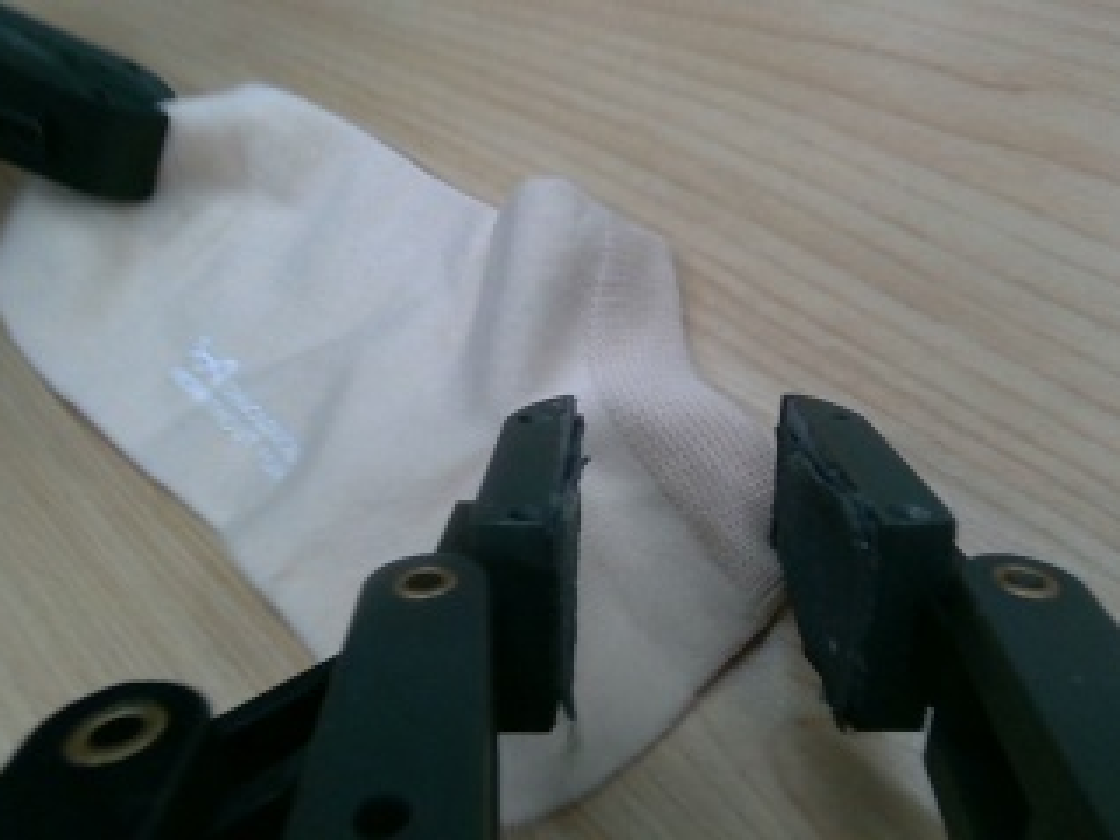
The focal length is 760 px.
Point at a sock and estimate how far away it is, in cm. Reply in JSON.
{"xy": [295, 323], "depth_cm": 15.2}
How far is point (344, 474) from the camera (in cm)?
11.9
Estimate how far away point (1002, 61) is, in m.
0.15
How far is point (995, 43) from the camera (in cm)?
15.8
